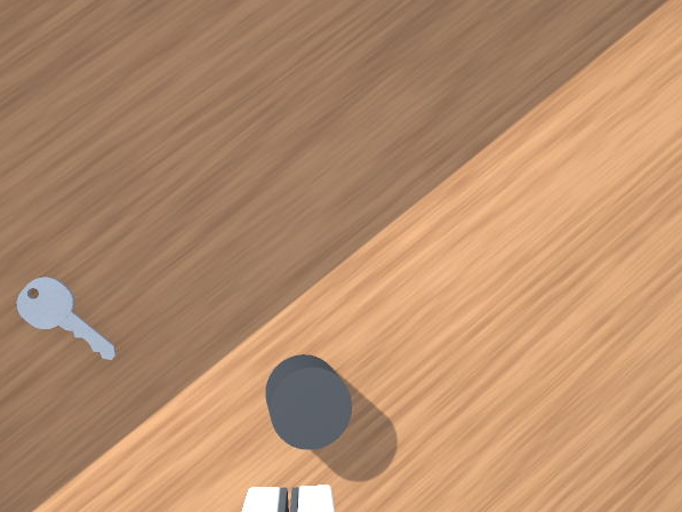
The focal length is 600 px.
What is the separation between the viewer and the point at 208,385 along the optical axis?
0.238 meters

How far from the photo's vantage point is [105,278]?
9.03 inches

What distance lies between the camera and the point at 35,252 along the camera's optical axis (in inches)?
8.84

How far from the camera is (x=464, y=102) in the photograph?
0.255 m

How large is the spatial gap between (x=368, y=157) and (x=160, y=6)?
3.91 inches

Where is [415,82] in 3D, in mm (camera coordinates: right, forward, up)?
(31, 250, 72)

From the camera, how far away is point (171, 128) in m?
0.233

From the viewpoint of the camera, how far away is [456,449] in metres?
0.258

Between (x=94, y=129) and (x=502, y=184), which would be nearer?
(x=94, y=129)

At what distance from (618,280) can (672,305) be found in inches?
1.18

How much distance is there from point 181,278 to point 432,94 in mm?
128

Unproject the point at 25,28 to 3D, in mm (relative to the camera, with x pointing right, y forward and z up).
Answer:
(-117, 222, 84)

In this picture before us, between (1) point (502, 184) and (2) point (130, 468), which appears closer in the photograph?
(2) point (130, 468)

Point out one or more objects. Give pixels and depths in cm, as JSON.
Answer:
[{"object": "cylinder", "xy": [307, 402], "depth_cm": 21.9}, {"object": "key", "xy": [59, 313], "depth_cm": 22.4}]

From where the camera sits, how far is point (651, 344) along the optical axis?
0.275 m

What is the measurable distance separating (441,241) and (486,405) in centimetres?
7.3

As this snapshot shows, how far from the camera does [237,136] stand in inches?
9.34
